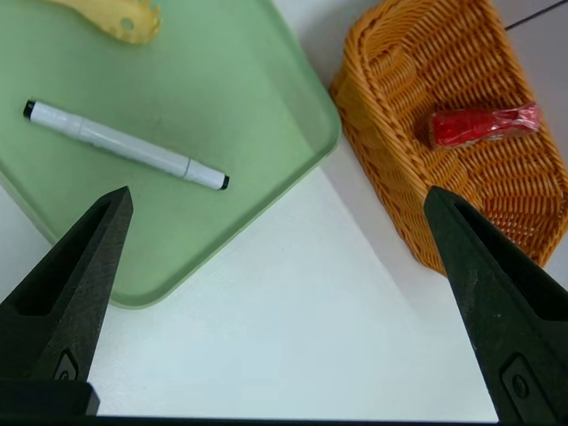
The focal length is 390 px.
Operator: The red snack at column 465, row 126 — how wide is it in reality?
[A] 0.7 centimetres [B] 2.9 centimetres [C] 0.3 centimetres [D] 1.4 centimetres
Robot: B
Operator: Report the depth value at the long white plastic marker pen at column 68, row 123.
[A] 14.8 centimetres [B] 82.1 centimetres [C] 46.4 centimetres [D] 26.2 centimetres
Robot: D
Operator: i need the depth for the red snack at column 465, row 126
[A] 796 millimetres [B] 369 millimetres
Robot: B
